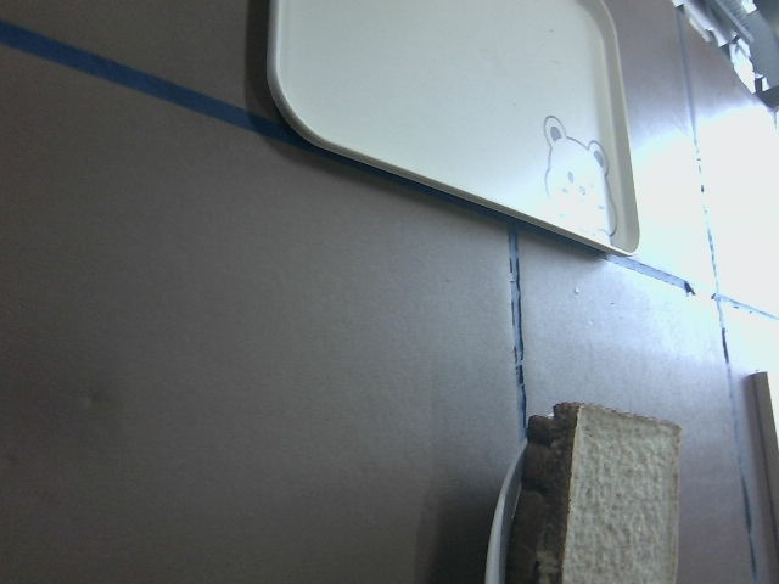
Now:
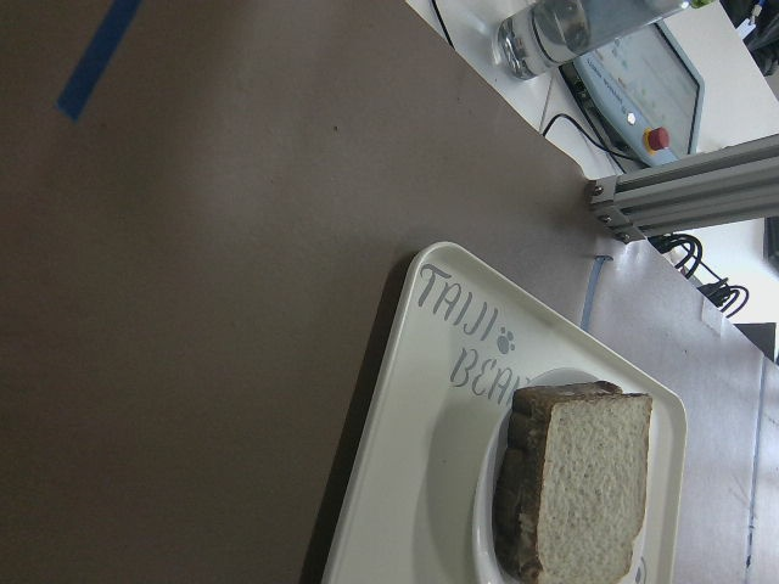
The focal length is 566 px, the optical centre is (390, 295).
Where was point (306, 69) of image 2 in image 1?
out of view
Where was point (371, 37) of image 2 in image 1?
out of view
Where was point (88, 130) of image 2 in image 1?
out of view
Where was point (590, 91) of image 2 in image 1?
out of view
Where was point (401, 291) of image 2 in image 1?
out of view
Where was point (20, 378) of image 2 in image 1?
out of view
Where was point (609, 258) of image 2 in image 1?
out of view
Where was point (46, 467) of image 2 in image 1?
out of view
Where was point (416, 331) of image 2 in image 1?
out of view
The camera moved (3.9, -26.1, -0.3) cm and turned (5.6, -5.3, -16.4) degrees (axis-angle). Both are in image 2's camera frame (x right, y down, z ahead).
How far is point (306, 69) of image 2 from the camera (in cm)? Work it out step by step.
Same point in image 1: out of view, so can't triangulate
Depth by eye: about 32.0 cm
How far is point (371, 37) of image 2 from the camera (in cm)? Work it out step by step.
Same point in image 1: out of view, so can't triangulate
Depth by eye: about 35.3 cm
